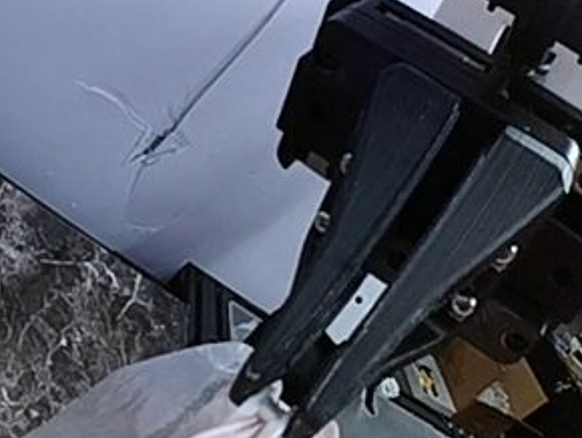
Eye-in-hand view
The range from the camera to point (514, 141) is 5.7 in.
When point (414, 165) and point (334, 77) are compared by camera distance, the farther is point (334, 77).
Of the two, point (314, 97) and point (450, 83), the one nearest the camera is point (450, 83).
